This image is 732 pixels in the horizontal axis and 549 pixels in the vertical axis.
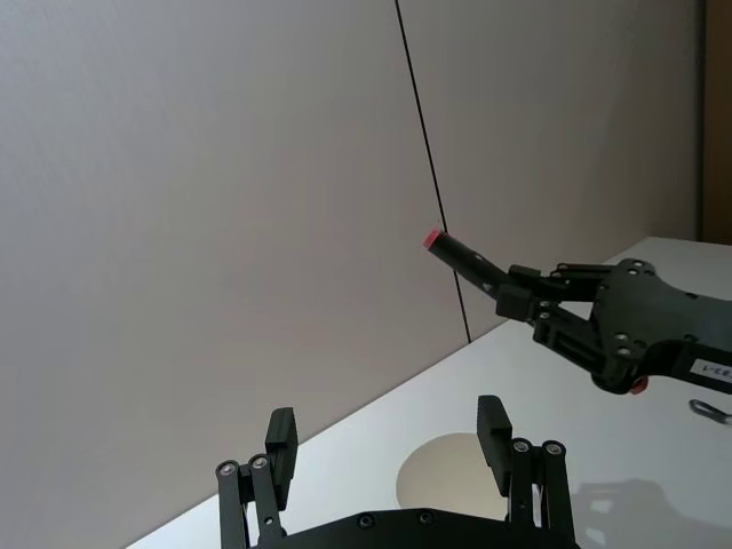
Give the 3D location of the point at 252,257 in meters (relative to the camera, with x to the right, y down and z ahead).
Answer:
(-0.123, -0.010, 0.478)

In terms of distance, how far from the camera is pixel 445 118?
22.04 inches

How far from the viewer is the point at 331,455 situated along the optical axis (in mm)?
497

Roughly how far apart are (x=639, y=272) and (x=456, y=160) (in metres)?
0.369

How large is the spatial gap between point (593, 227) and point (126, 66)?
2.217ft

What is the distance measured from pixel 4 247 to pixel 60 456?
202 mm

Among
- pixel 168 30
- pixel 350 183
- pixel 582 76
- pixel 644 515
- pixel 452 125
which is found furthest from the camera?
pixel 582 76

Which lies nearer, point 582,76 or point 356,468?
point 356,468

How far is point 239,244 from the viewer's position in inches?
18.51

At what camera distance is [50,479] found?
1.380 ft

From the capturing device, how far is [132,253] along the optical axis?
0.424 meters

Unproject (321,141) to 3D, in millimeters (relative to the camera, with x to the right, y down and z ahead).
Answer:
(-50, -138, 492)

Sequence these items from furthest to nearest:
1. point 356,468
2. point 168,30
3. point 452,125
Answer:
point 452,125 > point 356,468 > point 168,30

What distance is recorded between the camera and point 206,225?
1.481 ft

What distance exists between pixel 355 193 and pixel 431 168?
0.367 feet

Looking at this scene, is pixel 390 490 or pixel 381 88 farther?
pixel 381 88

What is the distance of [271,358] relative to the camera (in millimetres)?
508

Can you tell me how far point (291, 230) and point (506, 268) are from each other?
0.328 m

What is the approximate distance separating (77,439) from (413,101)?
50.4cm

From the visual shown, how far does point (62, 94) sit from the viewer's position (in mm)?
378

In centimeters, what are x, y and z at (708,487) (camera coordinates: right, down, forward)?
(28.3, 18.3, 37.1)

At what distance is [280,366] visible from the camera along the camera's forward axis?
51.5 centimetres

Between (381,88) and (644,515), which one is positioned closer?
(644,515)
